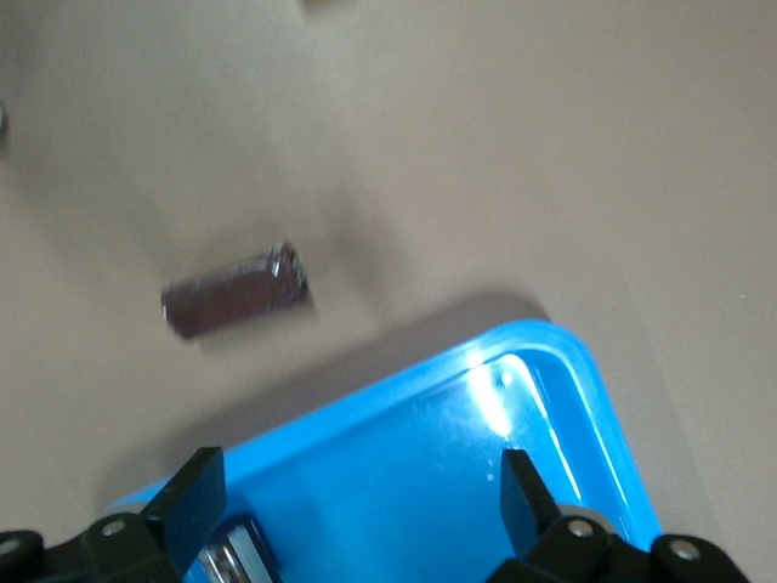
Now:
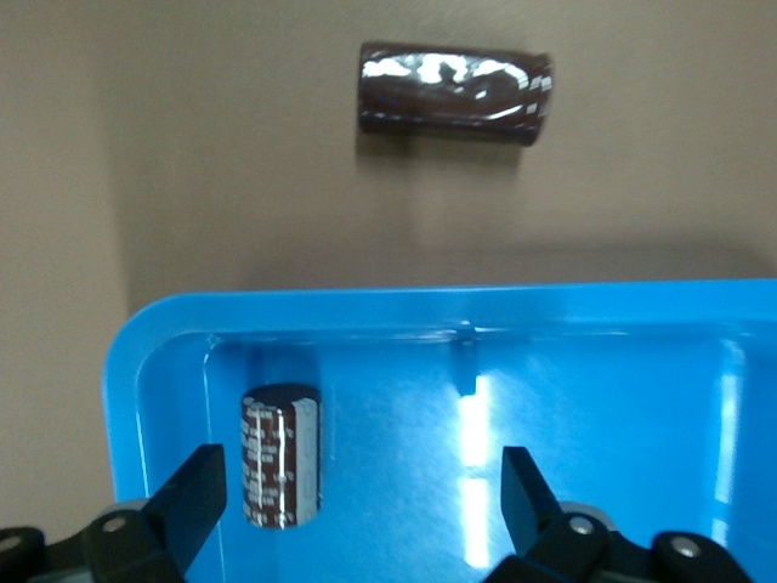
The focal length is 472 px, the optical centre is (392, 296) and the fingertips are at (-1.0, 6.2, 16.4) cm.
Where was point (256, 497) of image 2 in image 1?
out of view
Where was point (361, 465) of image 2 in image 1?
[313, 547]
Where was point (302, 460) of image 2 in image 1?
[252, 573]
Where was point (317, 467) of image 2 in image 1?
[269, 570]
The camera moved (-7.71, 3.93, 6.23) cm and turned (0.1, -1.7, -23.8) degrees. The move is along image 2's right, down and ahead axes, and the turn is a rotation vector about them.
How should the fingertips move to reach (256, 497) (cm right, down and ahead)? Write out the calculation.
Same point in image 1: out of view, so can't triangulate
Depth by eye ≈ 16.8 cm
Right of the camera = (x - centre x) × depth / focal length = (256 - 392) × 16.8 / 472 = -4.8 cm
Down from the camera = (y - centre y) × depth / focal length = (497 - 296) × 16.8 / 472 = 7.2 cm
From the fingertips = (right, down, depth) - fingertips = (-4.8, 7.2, 16.8) - (-1.0, 6.2, 16.4) = (-3.8, 1.0, 0.4) cm
Between the fingers? maybe
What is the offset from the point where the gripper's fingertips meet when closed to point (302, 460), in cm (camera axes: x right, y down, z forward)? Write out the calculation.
Same point in image 1: (252, 573)
Lens distortion: small
Corrected for the turn = (252, 573) rotated by (-0.1, 1.7, 23.8) degrees = (168, 494)
Parallax in x = 168 - 302 = -134 px
Pixels from centre = 168 - 392 = -224 px
Depth = (focal length × move right - pixels from centre × move ahead) / parallax = (472 × (-7.71) - (-224) × 6.23) / (-134) = (-3639.12 - (-1395.52)) / (-134) = -2243.6 / (-134) = 16.7 cm
Right of the camera = (x - centre x) × depth / focal length = (302 - 392) × 16.7 / 472 = -3.2 cm
Down from the camera = (y - centre y) × depth / focal length = (460 - 296) × 16.7 / 472 = 5.8 cm
From the fingertips = (right, down, depth) - fingertips = (-3.2, 5.8, 16.7) - (-1.0, 6.2, 16.4) = (-2.2, -0.4, 0.3) cm
Between the fingers? maybe
